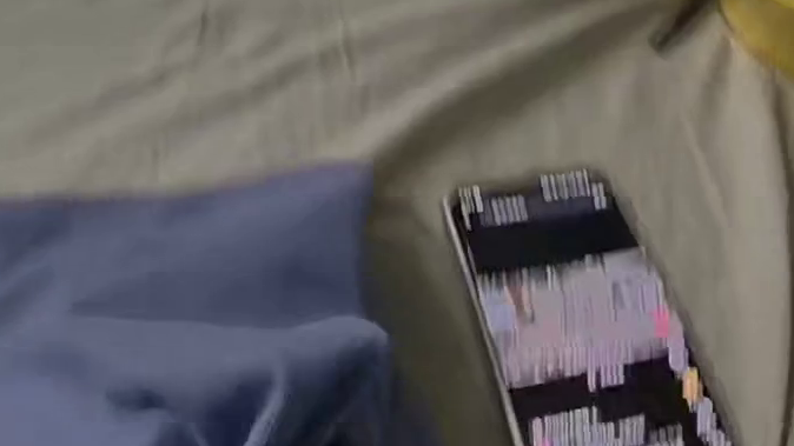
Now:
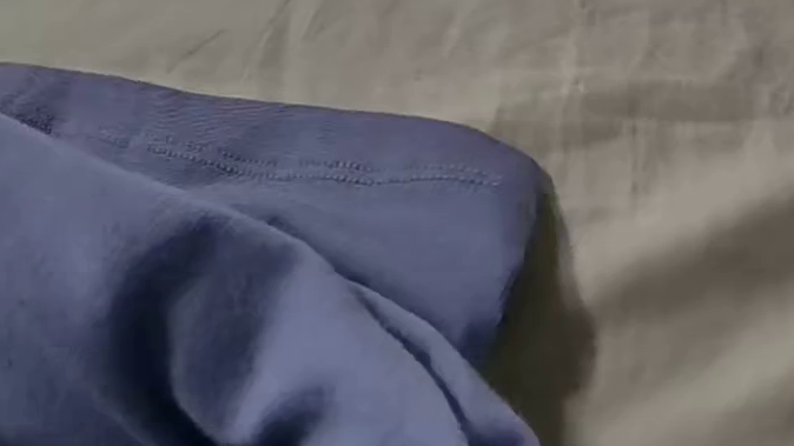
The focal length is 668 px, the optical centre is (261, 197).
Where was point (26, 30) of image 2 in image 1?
out of view
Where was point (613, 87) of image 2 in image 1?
out of view
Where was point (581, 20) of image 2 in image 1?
out of view
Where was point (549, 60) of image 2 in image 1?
out of view
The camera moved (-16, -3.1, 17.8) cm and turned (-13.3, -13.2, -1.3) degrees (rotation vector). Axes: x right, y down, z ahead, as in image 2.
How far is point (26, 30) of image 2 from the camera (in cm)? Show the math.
Same point in image 1: out of view, so can't triangulate
Estimated depth ≈ 20.2 cm
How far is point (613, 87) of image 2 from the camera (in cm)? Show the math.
Same point in image 1: out of view, so can't triangulate
Estimated depth ≈ 13.0 cm
